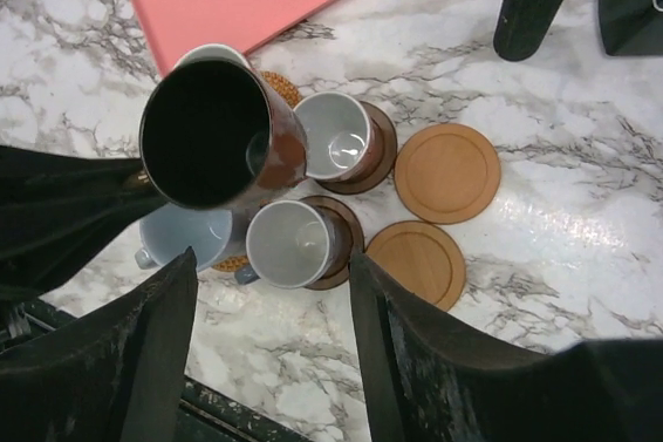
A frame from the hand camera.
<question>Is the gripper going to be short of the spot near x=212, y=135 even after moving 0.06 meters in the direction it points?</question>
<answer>yep</answer>
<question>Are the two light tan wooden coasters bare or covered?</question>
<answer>Both light tan coasters are bare.</answer>
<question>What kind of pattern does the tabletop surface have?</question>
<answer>The surface has a marble pattern with grey veins on a white background.</answer>
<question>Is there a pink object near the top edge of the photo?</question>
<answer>Yes, there is.</answer>
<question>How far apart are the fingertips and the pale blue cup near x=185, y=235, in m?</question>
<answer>0.285</answer>
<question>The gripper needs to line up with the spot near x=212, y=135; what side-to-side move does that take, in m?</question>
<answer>left: 0.036</answer>
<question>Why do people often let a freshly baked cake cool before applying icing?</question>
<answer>A warm cake would cause the icing to melt and slide off.</answer>
